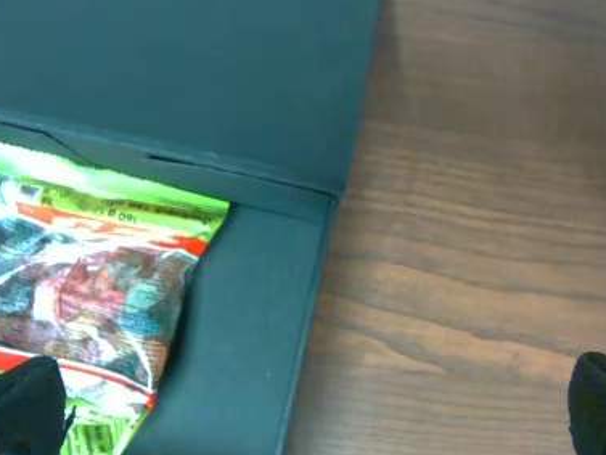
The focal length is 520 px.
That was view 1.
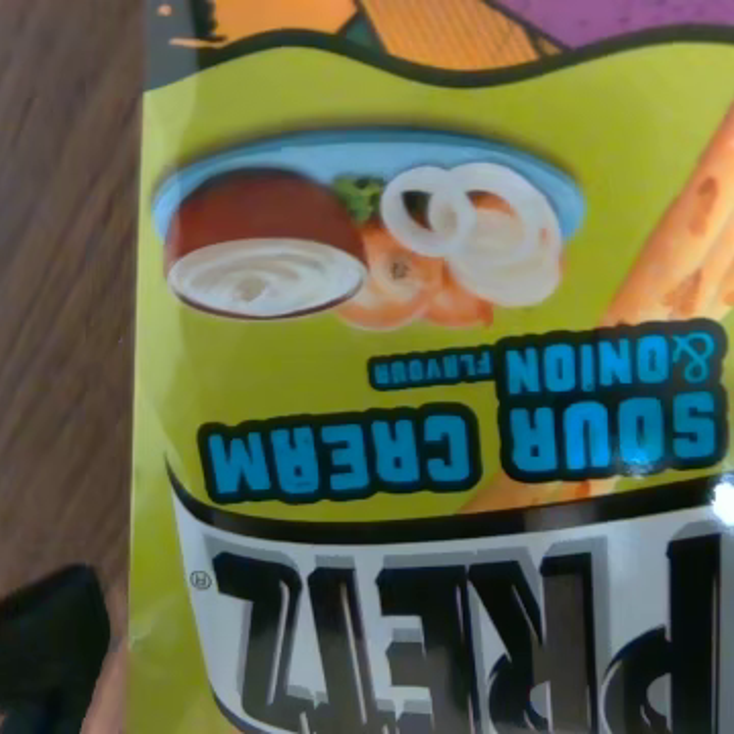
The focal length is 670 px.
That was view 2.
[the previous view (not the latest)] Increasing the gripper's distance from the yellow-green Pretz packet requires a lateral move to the right.
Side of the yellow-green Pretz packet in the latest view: right.
